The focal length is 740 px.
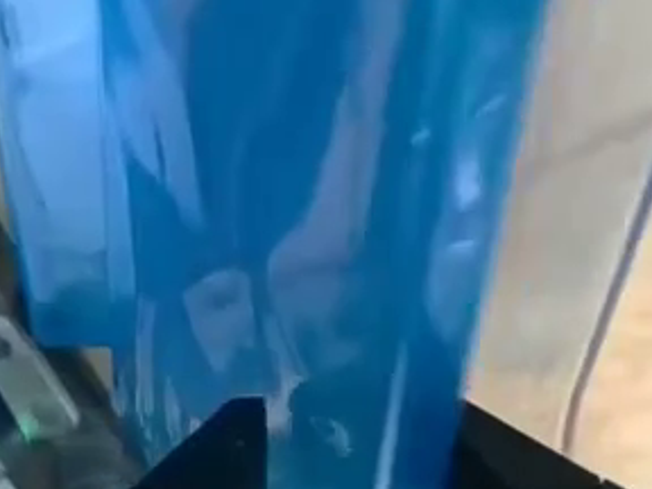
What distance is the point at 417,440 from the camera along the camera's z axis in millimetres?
93

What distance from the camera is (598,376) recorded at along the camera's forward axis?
263 mm

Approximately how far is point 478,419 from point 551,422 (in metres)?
0.195

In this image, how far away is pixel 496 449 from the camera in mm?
85

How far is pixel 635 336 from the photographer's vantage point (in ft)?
0.833

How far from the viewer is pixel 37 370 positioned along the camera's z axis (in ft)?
0.781

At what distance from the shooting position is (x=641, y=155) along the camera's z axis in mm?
223

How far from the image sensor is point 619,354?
10.15 inches

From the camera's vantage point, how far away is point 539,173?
226 millimetres

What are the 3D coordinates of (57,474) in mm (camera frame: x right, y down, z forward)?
(-90, 77, 235)

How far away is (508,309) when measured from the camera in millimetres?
250

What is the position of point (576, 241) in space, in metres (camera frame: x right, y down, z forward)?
(0.078, -0.001, 0.237)

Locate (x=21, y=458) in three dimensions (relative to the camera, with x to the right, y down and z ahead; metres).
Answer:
(-0.103, 0.073, 0.238)
